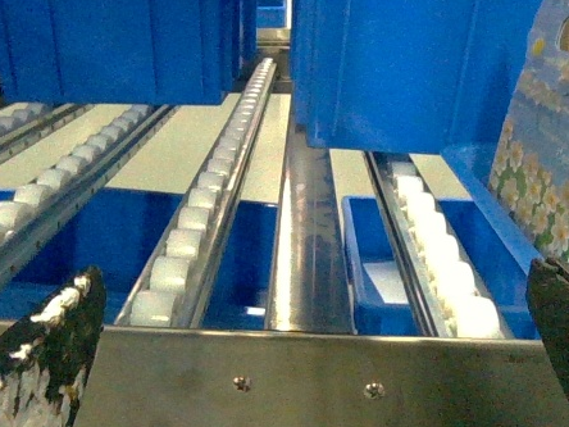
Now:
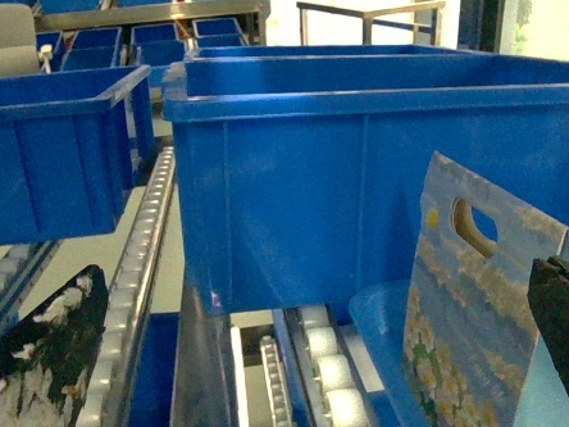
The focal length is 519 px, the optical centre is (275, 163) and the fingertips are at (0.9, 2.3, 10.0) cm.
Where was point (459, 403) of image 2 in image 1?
[540, 199]
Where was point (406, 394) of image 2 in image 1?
[492, 205]
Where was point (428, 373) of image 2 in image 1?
[512, 190]
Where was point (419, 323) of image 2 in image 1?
[509, 150]
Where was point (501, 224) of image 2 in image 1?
out of view
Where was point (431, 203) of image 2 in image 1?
[538, 34]
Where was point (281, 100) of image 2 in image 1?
out of view
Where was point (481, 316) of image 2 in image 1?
out of view
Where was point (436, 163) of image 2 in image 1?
out of view
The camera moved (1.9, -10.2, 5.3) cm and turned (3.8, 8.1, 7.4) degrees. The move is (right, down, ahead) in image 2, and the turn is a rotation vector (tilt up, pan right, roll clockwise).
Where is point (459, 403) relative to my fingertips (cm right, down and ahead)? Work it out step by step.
In image 1: (540, 199)
Lens distortion: small
Corrected for the turn = (540, 199) rotated by (-3.8, -8.1, -7.4) degrees = (459, 202)
Disparity in y = 202 - 403 = -201 px
Pixels from centre = 202 - 163 = 39 px
Depth = (focal length · move down - pixels from centre · move ahead) / disparity = (519 · (-10.2) - 39 · 5.3) / (-201) = (-5293.8 - 206.7) / (-201) = -5500.5 / (-201) = 27.4 cm
Right of the camera ≈ 9.8 cm
Down from the camera ≈ 12.8 cm
From the fingertips = (right, down, depth) - fingertips = (9.8, 12.8, 27.4) - (0.9, 2.3, 10.0) = (8.9, 10.5, 17.4) cm
If I closed now, would that point be between the fingertips? no
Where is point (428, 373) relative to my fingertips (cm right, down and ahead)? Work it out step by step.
In image 1: (512, 190)
Lens distortion: small
Corrected for the turn = (512, 190) rotated by (-3.8, -8.1, -7.4) degrees = (433, 198)
Disparity in y = 198 - 373 = -175 px
Pixels from centre = 198 - 163 = 35 px
Depth = (focal length · move down - pixels from centre · move ahead) / disparity = (519 · (-10.2) - 35 · 5.3) / (-175) = (-5293.8 - 185.5) / (-175) = -5479.3 / (-175) = 31.3 cm
Right of the camera ≈ 9.3 cm
Down from the camera ≈ 12.8 cm
From the fingertips = (right, down, depth) - fingertips = (9.3, 12.8, 31.3) - (0.9, 2.3, 10.0) = (8.4, 10.5, 21.3) cm
If I closed now, would that point be between the fingertips? no
